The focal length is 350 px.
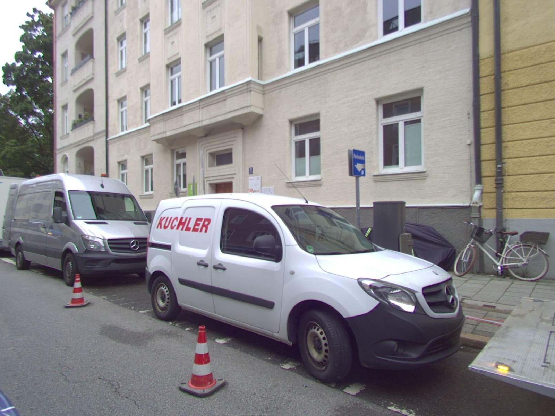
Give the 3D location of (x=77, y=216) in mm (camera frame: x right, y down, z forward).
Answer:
(-4372, 184, 7277)

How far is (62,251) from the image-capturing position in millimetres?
7256

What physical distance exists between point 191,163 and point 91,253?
867 centimetres

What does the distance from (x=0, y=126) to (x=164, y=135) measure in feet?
106

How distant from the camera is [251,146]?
495 inches

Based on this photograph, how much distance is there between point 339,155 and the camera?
10.2 metres

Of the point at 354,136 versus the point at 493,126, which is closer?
the point at 493,126

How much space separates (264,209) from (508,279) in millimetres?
6019

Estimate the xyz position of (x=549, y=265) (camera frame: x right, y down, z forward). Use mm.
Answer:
(5317, 1086, 7189)

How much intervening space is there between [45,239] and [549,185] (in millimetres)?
11002

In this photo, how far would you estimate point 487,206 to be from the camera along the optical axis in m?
7.88

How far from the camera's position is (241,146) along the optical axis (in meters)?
12.8

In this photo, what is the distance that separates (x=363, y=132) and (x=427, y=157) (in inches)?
73.3

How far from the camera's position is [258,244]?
3.93 metres

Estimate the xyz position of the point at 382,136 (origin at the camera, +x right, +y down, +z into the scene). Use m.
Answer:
(2.84, -1.91, 9.65)

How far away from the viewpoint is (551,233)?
274 inches

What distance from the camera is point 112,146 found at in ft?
65.8

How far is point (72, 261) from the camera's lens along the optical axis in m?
6.74

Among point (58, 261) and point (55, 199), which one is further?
point (55, 199)

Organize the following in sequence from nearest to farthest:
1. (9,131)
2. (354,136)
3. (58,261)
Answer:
(58,261), (354,136), (9,131)

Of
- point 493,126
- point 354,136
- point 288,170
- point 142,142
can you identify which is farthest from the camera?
point 142,142

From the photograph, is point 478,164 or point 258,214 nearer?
point 258,214

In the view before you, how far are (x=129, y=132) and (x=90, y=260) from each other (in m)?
13.6
